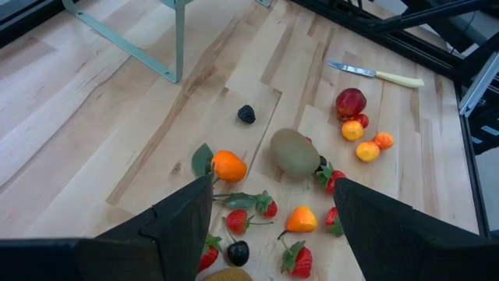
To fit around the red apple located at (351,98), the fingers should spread 4 centimeters.
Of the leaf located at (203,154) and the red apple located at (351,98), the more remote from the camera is the red apple.
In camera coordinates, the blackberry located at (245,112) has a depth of 36 centimeters.
